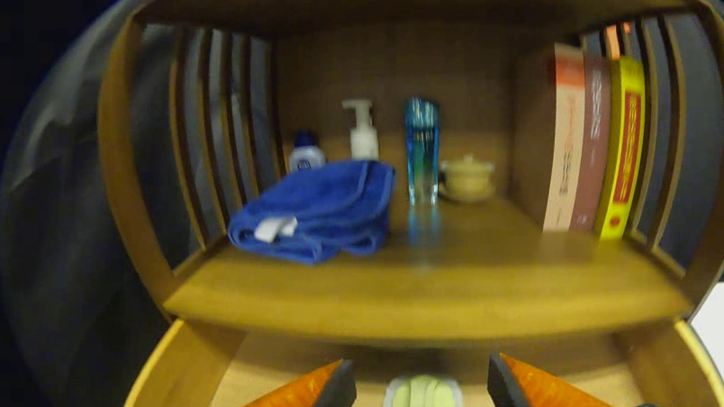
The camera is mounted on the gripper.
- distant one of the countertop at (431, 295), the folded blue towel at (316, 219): the folded blue towel
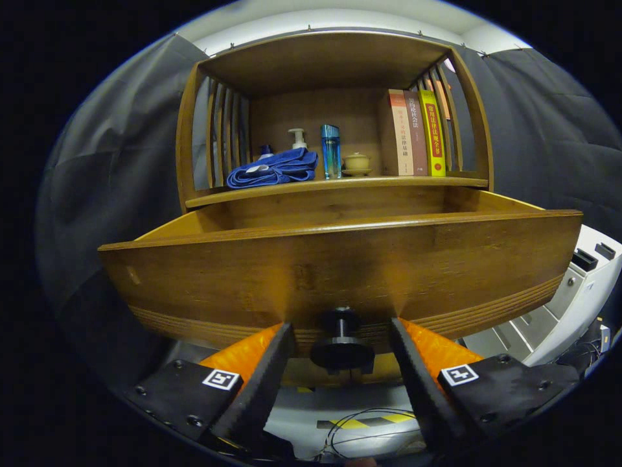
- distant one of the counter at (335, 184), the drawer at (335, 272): the counter
